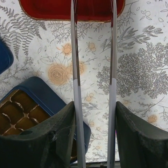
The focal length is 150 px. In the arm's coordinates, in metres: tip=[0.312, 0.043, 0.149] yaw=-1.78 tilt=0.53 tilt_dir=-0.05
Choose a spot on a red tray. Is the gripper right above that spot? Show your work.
Red tray: at (51, 10)
Where the gripper would land: (103, 68)
Offset right in the image ≈ -0.088 m
Offset up in the image ≈ 0.101 m
Image right, in the arm's axes = (cos(yaw), sin(yaw)) = (cos(-1.78), sin(-1.78)) = (-0.208, -0.978)
Image up, in the arm's axes = (-sin(yaw), cos(yaw)) = (0.978, -0.208)
Move = offset right × image right + offset up × image up = -0.088 × (-0.208, -0.978) + 0.101 × (0.978, -0.208) = (0.117, 0.065) m
Target = tip + move = (0.312, 0.043) + (0.117, 0.065) = (0.429, 0.108) m
Length of the move = √(0.117² + 0.065²) = 0.134 m
Lined up (within 0.02 m)? 0.134 ≥ 0.02, so no
